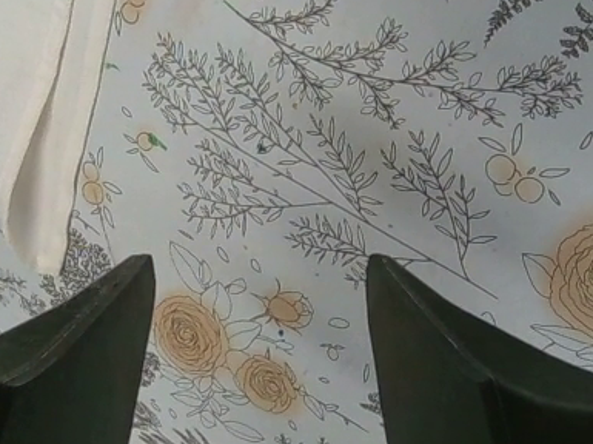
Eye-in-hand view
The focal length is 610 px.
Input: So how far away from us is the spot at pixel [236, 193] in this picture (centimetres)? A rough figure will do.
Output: 24 cm
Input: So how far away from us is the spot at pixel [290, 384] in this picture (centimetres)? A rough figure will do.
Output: 26 cm
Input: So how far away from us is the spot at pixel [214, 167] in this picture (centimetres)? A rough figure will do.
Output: 24 cm
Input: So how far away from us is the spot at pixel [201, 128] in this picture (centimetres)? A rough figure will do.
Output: 24 cm
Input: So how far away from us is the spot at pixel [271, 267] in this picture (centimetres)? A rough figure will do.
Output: 24 cm
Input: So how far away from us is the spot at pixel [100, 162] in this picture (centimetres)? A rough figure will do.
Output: 26 cm
